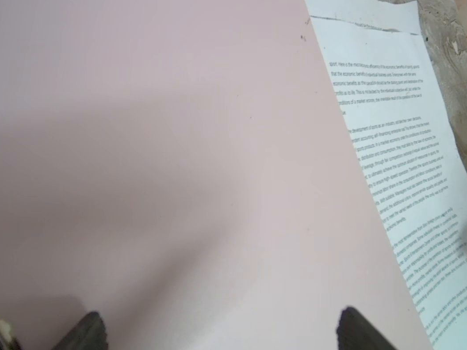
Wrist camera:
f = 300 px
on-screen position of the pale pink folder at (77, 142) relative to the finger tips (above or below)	above
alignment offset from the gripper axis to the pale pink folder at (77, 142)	left by 1.9in; up by 1.8in
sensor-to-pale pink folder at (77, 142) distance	4.0in
